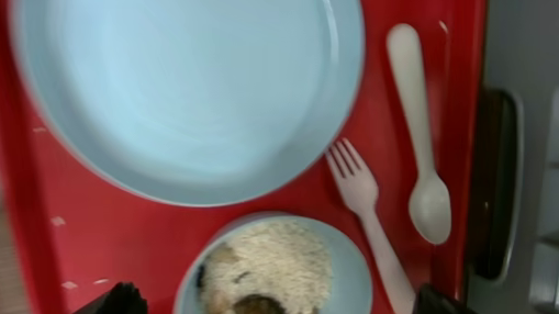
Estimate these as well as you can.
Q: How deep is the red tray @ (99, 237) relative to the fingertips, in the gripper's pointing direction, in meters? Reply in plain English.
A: Counting only the direction the gripper points, the red tray @ (99, 237) is ahead of the jaw tips by 0.112 meters.
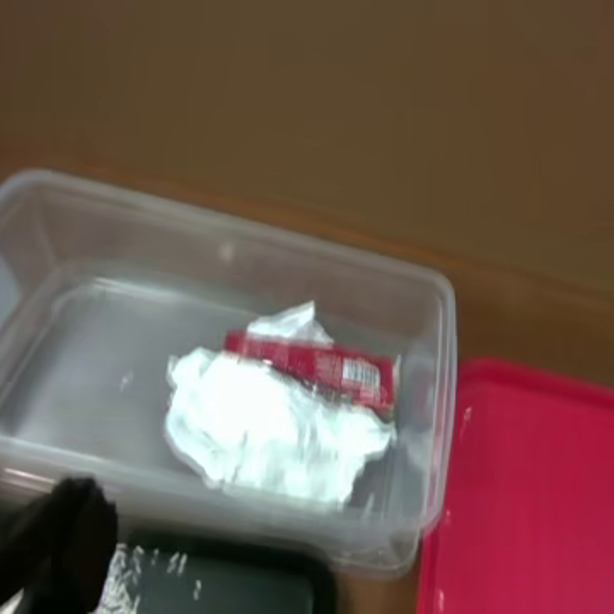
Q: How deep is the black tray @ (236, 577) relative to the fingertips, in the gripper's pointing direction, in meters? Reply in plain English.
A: Counting only the direction the gripper points, the black tray @ (236, 577) is ahead of the jaw tips by 0.167 meters.
